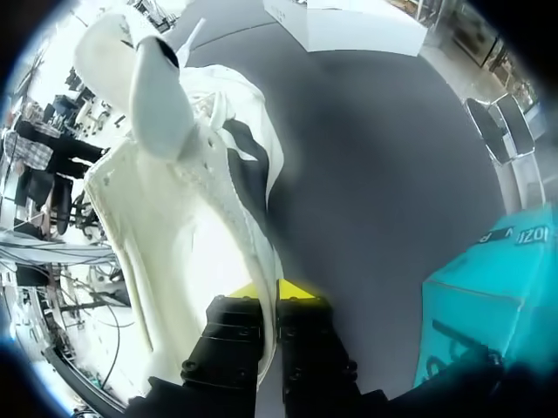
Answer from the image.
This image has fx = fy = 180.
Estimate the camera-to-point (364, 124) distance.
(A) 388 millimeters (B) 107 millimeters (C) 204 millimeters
C
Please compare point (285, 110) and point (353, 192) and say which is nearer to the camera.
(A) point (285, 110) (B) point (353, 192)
B
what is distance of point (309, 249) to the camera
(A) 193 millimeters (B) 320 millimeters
A
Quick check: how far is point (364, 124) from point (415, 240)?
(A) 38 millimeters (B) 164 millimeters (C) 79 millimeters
B
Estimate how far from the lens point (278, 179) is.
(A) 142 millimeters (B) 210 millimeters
B
